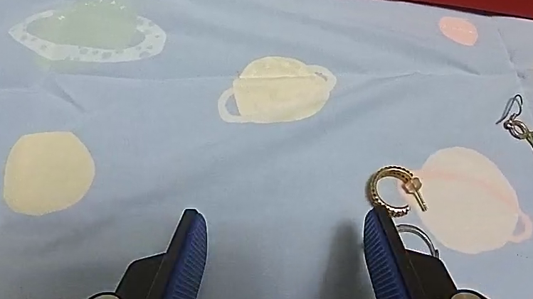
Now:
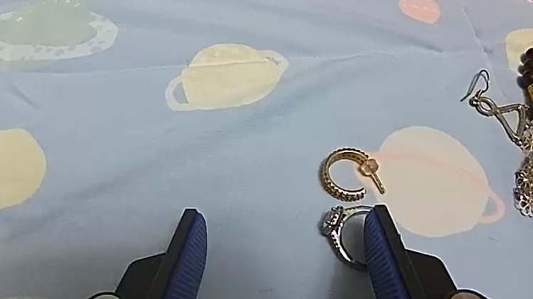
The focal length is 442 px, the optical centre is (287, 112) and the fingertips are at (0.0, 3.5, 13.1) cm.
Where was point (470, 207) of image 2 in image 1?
[501, 226]
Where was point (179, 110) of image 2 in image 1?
[232, 122]
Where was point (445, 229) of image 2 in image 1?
[478, 246]
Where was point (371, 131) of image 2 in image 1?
[415, 150]
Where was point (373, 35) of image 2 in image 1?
[415, 55]
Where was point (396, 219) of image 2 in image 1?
[436, 235]
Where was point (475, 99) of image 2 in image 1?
[509, 122]
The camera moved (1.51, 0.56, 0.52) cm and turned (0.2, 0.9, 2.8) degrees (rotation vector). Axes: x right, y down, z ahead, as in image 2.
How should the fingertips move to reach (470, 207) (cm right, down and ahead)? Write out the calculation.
In image 1: (501, 226)
Lens distortion: too large to triangulate
Estimated depth ≈ 13.6 cm
Right of the camera ≈ 6.1 cm
Down from the camera ≈ 3.2 cm
From the fingertips = (right, down, depth) − fingertips = (6.1, 3.2, 13.6) − (0.0, 3.5, 13.1) = (6.1, -0.3, 0.5) cm
If I closed now, would that point be between the fingertips? no
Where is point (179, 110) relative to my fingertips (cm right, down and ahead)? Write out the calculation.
In image 1: (232, 122)
Lens distortion: small
With the camera's turn undone = (232, 122) rotated by (-0.2, -0.9, -2.8) degrees = (226, 126)
Disparity in x = 226 − 179 = 47 px
Pixels from centre = 226 − 287 = -61 px
Depth = (focal length × move right − pixels from centre × move ahead) / disparity = (442 × 1.51 − (-61) × 0.52) / 47 = (667.42 − (-31.72)) / 47 = 699.14 / 47 = 14.9 cm
Right of the camera = (x − centre x) × depth / focal length = (179 − 287) × 14.9 / 442 = -3.6 cm
Down from the camera = (y − centre y) × depth / focal length = (110 − 112) × 14.9 / 442 = -0.1 cm
From the fingertips = (right, down, depth) − fingertips = (-3.6, -0.1, 14.9) − (0.0, 3.5, 13.1) = (-3.6, -3.6, 1.8) cm
If I closed now, would that point be between the fingertips? no
